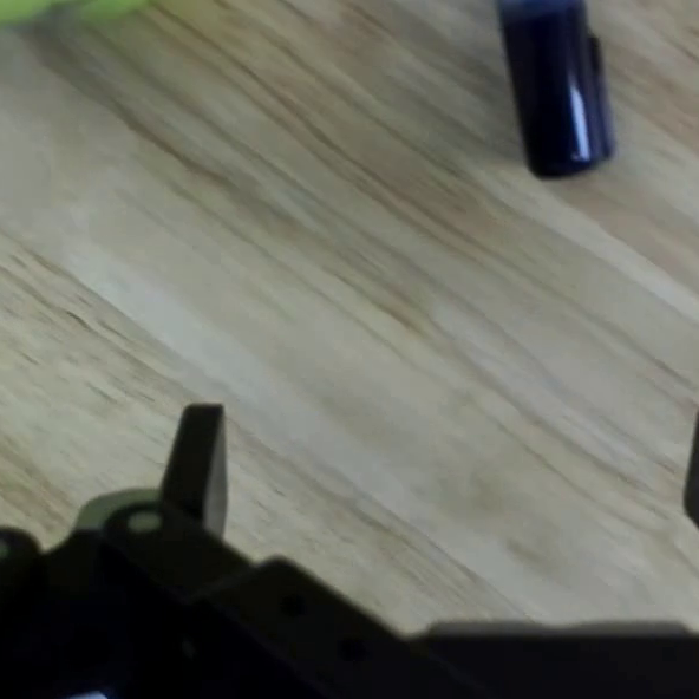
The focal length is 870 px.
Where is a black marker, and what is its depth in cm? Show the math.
Position in the image: (556, 66)
Opposite edges: (504, 44), (588, 28)
Size in pixels = sqrt((588 - 504)**2 + (44 - 28)**2) = 86 px
Real size ~ 1.7 cm
Distance from the camera = focal length * real size / size in pixels = 870 * 1.7 / 86 = 17.2 cm
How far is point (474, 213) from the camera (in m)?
0.21
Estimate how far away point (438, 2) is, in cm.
20.1
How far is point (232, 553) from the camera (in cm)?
10.7
